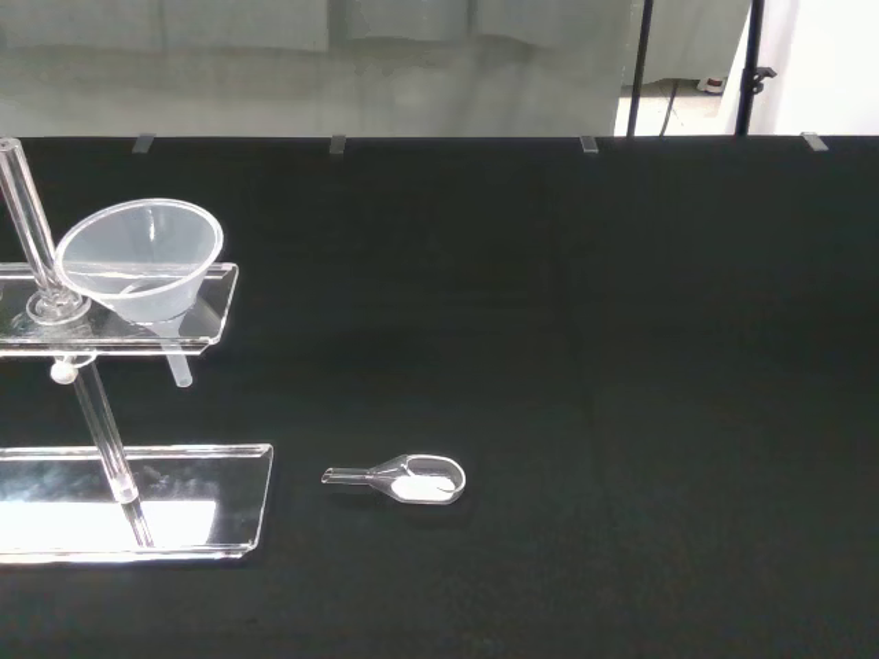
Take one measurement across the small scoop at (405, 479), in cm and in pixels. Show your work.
Real size: about 10.7 cm
Opposite edges: (322, 479), (464, 479)
Size in the image = 464 - 322 = 142 px
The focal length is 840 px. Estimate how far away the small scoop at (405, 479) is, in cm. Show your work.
Depth = focal length * real size / size in the image = 840 * 10.7 / 142 = 63.3 cm
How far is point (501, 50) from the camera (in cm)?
122.6
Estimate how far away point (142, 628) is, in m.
0.538
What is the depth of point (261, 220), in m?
0.906
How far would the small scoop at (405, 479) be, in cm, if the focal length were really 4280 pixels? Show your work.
Depth = focal length * real size / size in the image = 4280 * 10.7 / 142 = 322.5 cm
